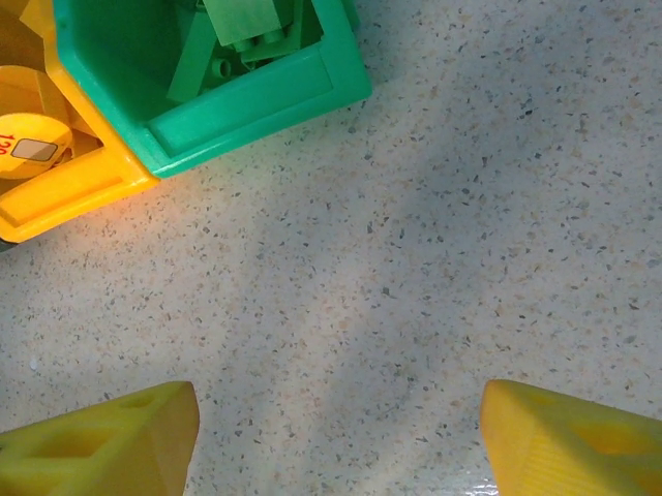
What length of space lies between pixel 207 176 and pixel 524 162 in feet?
0.559

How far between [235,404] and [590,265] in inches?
7.21

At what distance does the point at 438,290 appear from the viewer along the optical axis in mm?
185

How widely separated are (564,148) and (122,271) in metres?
0.254

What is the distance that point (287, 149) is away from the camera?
221 mm

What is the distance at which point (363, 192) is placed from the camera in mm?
203

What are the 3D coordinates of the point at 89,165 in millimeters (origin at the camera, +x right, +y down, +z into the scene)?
(-129, -46, 213)

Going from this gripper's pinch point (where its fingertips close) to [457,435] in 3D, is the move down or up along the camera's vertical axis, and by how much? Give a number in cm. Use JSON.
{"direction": "down", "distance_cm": 4.5}

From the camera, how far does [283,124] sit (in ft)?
0.622

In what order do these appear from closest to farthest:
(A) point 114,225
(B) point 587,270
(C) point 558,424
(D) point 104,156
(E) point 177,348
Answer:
(C) point 558,424 → (B) point 587,270 → (D) point 104,156 → (E) point 177,348 → (A) point 114,225

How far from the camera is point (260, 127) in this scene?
0.190 meters

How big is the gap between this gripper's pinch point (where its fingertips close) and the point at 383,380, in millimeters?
102

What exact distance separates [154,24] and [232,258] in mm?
137

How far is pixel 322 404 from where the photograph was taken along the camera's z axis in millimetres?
199

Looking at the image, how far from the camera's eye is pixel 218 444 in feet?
0.716

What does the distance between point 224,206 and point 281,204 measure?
0.037 meters

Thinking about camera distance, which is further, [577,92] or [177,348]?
[177,348]

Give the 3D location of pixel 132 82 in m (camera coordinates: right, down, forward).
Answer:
(-0.097, -0.083, 0.196)

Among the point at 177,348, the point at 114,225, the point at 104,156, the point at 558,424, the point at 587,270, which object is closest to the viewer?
the point at 558,424

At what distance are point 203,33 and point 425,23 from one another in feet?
0.368

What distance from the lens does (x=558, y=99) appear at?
0.174 m

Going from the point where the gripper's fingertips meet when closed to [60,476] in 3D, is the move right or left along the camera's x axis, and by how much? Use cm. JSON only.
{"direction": "left", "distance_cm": 4.0}

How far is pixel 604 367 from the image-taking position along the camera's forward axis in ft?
0.520

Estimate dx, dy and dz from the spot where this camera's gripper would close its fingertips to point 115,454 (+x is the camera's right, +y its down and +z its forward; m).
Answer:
(-0.035, -0.004, -0.032)

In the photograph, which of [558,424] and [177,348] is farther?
[177,348]

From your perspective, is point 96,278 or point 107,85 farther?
point 96,278

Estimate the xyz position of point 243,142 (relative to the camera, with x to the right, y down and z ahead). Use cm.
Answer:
(-4.3, -5.4, 19.7)
